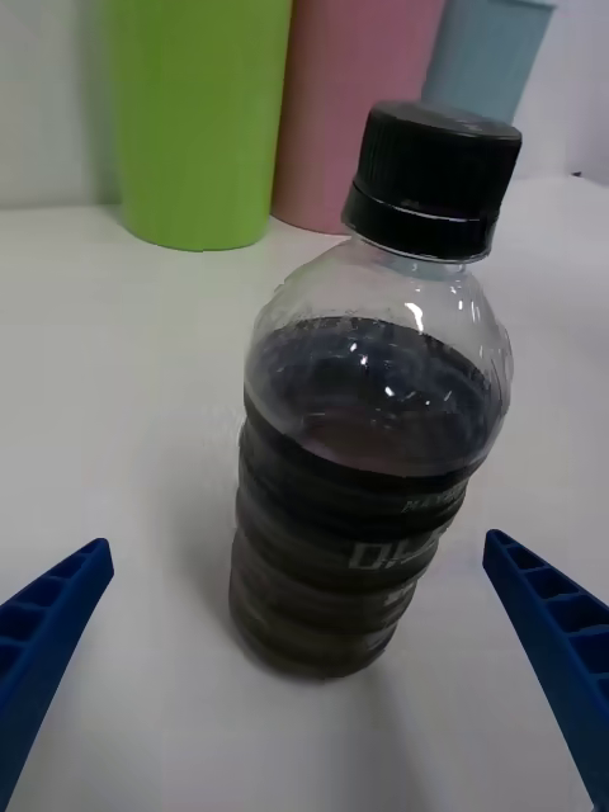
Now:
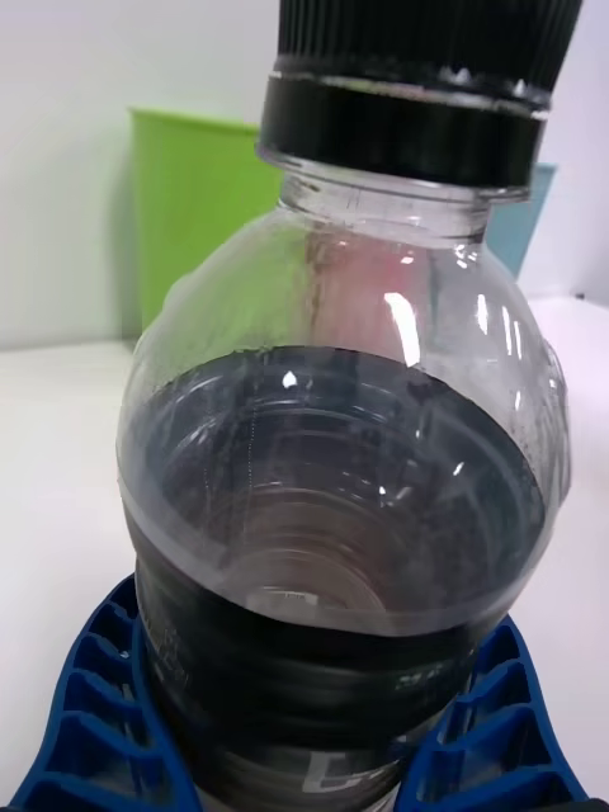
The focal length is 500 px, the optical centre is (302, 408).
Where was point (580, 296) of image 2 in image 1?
[577, 174]
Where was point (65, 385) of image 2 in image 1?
[43, 242]
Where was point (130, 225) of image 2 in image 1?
[97, 71]
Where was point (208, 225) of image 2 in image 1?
[176, 59]
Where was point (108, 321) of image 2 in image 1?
[83, 183]
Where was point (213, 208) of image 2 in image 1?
[181, 39]
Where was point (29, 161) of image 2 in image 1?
out of view
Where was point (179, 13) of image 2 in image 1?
out of view
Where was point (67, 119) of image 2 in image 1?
out of view
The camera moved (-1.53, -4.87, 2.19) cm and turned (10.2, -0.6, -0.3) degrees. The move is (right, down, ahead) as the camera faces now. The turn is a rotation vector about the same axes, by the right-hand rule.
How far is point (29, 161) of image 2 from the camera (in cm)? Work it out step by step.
In image 1: out of view, so can't triangulate
Estimated depth ≈ 42.9 cm
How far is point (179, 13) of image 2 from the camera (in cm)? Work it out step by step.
In image 1: out of view, so can't triangulate
Estimated depth ≈ 43.2 cm
